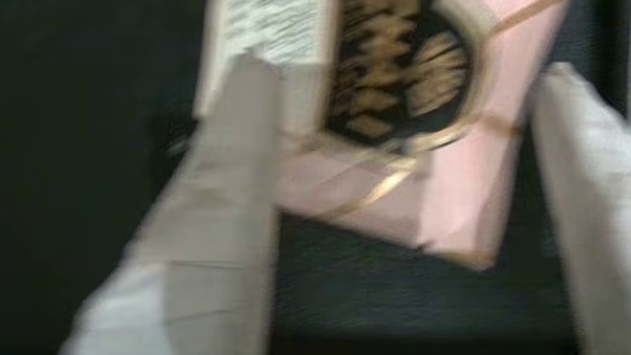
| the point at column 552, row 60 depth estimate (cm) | 13.4 |
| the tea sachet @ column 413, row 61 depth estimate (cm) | 13.1 |
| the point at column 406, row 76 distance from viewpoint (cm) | 13.3 |
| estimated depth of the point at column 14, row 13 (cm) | 14.1 |
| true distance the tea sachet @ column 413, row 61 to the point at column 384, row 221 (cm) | 3.9 |
